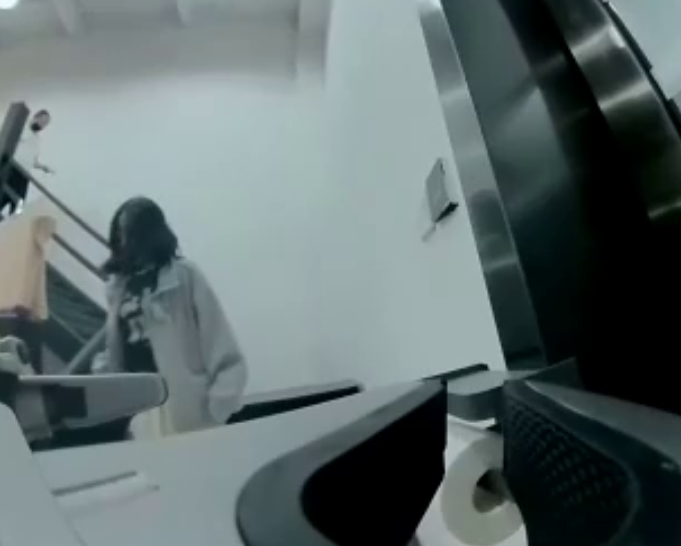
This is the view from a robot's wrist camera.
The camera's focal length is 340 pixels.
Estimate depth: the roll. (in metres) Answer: The roll sits about 0.24m away.
